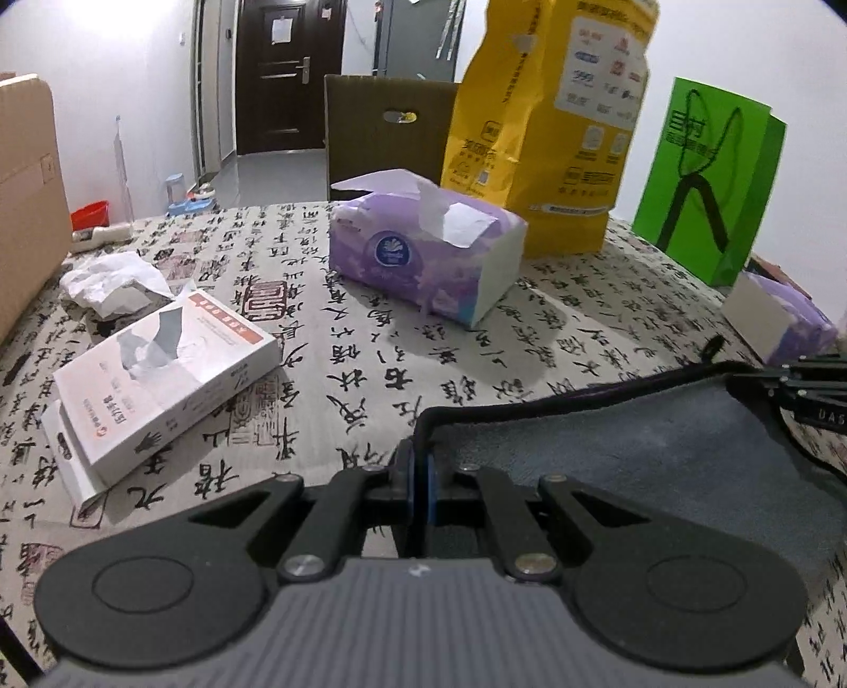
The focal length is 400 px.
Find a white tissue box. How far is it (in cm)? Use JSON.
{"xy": [154, 370], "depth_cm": 18.3}
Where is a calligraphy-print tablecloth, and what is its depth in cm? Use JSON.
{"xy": [370, 338], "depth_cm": 26.1}
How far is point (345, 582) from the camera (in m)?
0.05
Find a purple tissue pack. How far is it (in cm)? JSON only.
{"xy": [423, 260], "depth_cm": 26.1}
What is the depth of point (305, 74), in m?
3.21
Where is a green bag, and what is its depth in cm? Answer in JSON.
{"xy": [710, 175], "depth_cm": 38.0}
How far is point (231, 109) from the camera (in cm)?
326.8
